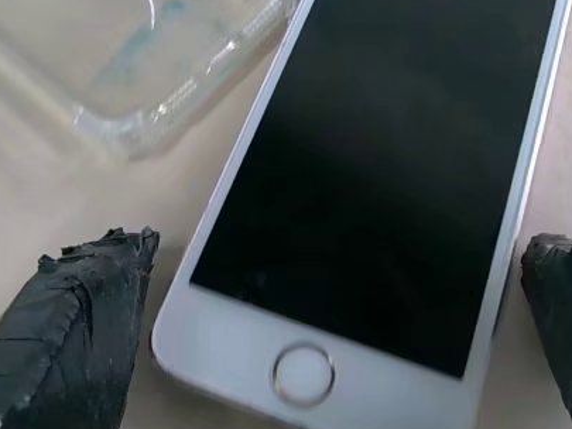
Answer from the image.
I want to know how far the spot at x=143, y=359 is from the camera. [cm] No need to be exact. 10 centimeters
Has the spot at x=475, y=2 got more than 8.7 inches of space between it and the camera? no
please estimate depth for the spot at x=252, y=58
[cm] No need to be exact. 12 centimeters
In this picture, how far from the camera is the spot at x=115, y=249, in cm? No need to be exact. 8 centimeters
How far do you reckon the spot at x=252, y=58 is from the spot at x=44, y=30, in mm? 52 millimeters
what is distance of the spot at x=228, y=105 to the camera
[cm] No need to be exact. 12 centimeters
